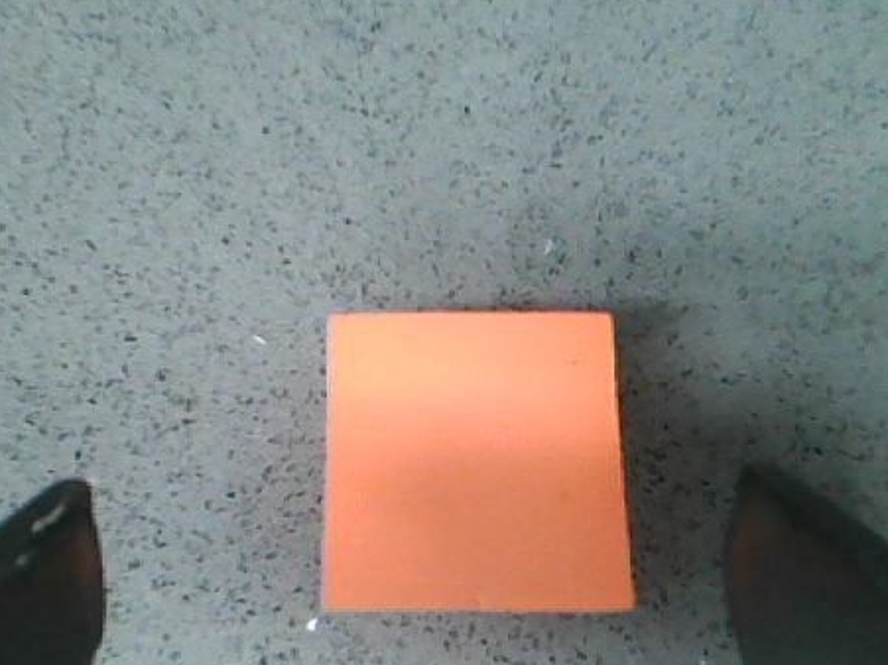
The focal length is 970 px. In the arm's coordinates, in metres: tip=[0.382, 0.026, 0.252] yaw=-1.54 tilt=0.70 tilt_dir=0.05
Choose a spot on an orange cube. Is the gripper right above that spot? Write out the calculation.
Orange cube: at (477, 461)
Going straight down, the gripper lands at: (444, 578)
Gap right in the image ≈ 0.008 m
Gap up in the image ≈ 0.023 m
Image right, in the arm's axes = (cos(yaw), sin(yaw)) = (cos(-1.54), sin(-1.54)) = (0.031, -1.000)
Image up, in the arm's axes = (-sin(yaw), cos(yaw)) = (1.000, 0.031)
Move = gap right × image right + gap up × image up = 0.008 × (0.031, -1.000) + 0.023 × (1.000, 0.031) = (0.023, -0.007) m
New position = tip + move = (0.382, 0.026) + (0.023, -0.007) = (0.405, 0.019) m
Length of the move = √(0.023² + (-0.007)²) = 0.024 m
Lined up (within 0.02 m)? 0.024 ≥ 0.02, so no
